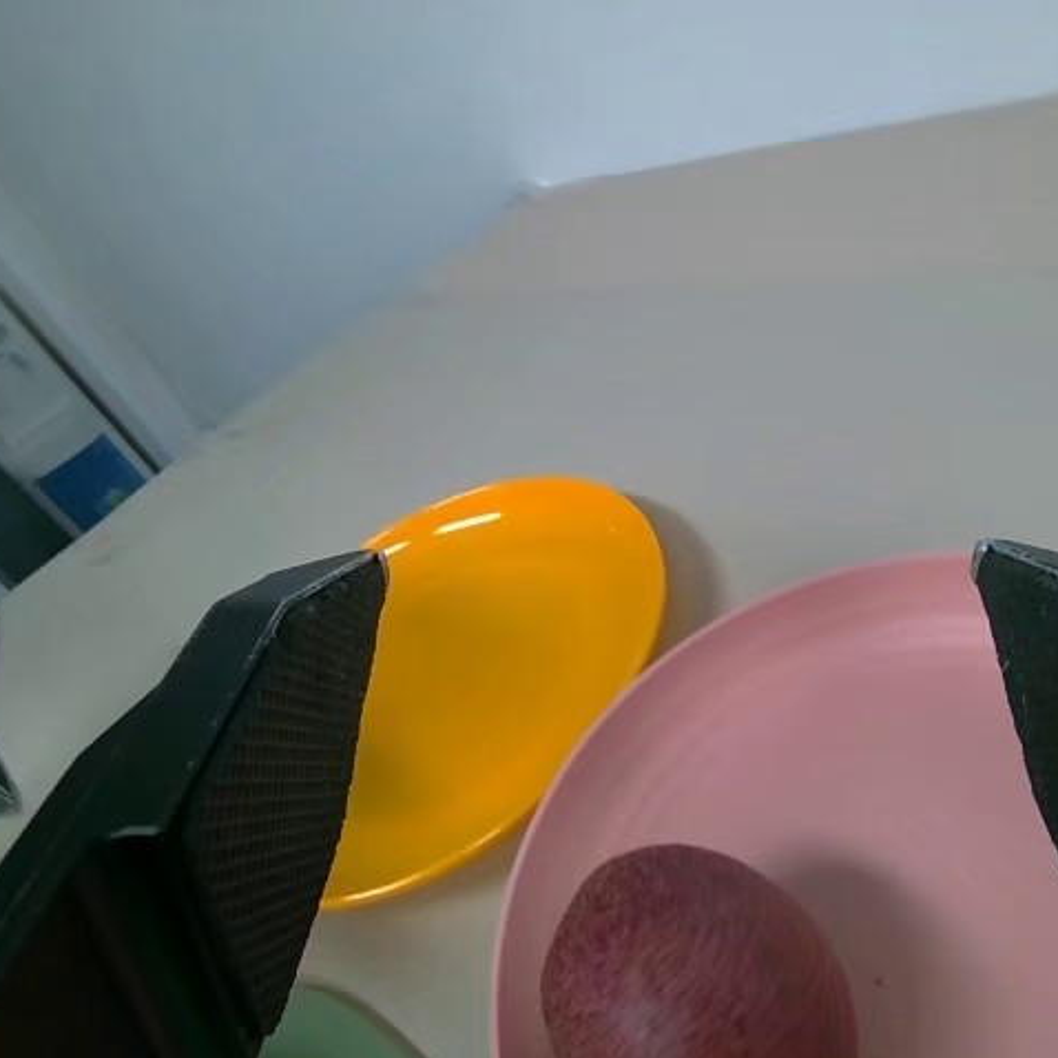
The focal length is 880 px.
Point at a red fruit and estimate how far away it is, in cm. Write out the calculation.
Location: (682, 957)
Opposite edges: (550, 953), (831, 953)
Span in the image = 831 - 550 = 281 px
Real span: about 5.6 cm
Distance = focal length * real span / span in the image = 880 * 5.6 / 281 = 17.5 cm
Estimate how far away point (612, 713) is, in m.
0.247
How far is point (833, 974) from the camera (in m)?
0.168
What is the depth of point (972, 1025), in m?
0.165
